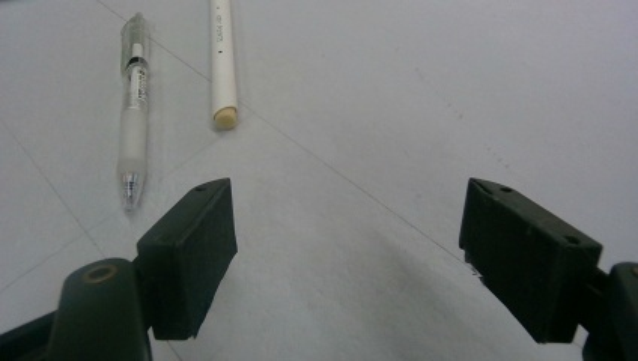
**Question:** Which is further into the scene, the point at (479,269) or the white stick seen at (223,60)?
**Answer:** white stick seen at (223,60)

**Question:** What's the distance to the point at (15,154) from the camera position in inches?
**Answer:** 6.2

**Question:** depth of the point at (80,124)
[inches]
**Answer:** 6.6

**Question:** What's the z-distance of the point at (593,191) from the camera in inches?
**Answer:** 5.8

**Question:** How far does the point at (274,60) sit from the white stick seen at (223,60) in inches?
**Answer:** 1.3

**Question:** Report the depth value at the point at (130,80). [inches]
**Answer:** 6.8

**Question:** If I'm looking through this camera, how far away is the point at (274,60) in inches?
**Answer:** 7.8

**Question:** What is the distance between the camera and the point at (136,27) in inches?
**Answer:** 8.0

